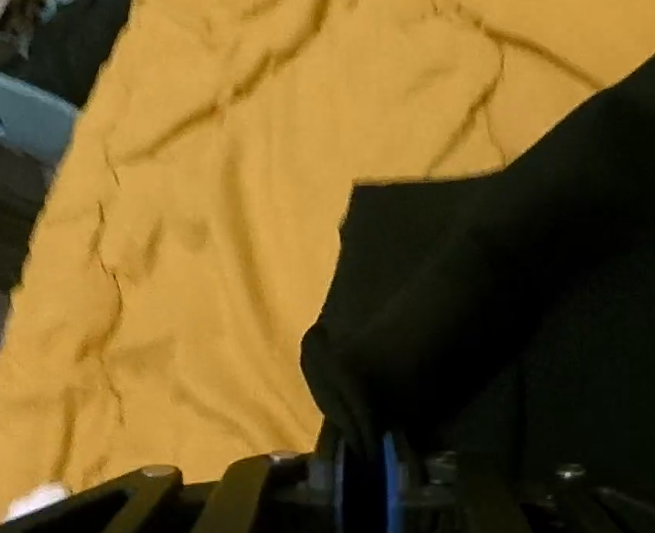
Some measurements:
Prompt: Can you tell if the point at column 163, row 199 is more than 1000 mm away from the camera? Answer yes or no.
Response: No

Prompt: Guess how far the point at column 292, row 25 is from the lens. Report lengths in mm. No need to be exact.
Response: Close to 425 mm.

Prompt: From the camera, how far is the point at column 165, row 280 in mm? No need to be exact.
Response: Approximately 395 mm.

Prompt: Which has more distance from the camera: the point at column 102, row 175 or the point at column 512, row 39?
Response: It would be the point at column 102, row 175.

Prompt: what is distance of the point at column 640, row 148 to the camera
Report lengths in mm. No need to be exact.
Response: The point at column 640, row 148 sits about 164 mm away.

